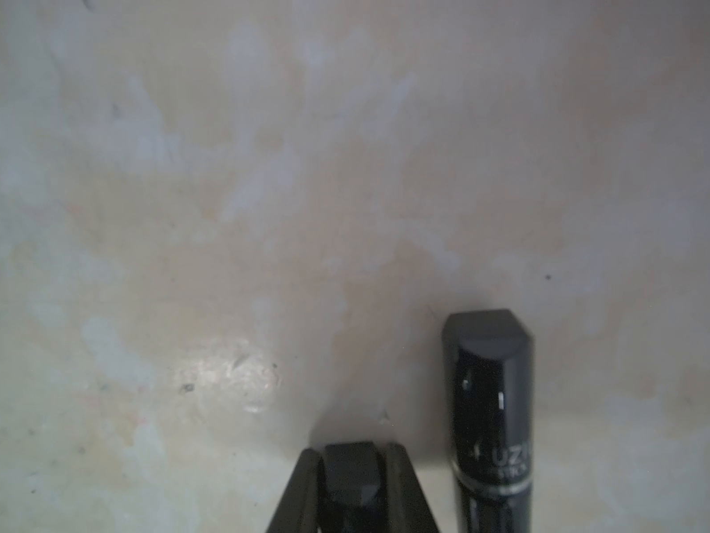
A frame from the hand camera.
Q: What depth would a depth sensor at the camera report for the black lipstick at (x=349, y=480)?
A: 7.7 centimeters
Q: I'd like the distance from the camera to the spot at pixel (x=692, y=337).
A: 8.2 centimeters
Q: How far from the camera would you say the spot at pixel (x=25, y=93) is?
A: 6.5 centimeters
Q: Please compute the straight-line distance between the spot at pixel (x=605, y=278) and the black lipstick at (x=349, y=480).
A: 8.2 centimeters
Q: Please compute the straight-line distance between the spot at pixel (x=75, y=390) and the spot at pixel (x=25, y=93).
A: 7.3 centimeters
